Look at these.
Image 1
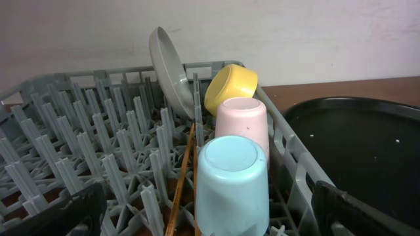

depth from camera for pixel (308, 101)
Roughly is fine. 481mm
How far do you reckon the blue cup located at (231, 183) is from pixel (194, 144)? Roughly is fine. 215mm
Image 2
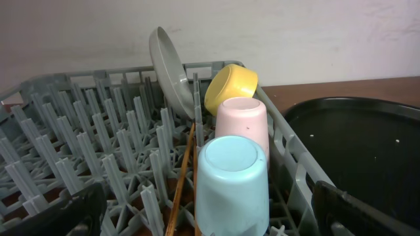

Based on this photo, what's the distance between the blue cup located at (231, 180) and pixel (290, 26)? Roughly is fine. 532mm
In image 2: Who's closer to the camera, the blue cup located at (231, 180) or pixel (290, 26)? The blue cup located at (231, 180)
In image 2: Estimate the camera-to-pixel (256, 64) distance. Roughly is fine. 604mm
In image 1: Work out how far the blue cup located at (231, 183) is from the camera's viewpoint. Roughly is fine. 156mm
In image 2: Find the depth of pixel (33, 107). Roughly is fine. 457mm
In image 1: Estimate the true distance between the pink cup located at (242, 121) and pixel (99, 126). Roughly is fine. 248mm
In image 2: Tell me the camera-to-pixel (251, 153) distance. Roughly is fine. 177mm
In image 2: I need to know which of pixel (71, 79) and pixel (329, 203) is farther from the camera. Pixel (71, 79)
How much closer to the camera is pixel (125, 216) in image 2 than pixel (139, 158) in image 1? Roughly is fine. 92mm
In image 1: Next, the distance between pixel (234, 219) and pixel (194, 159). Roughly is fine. 173mm
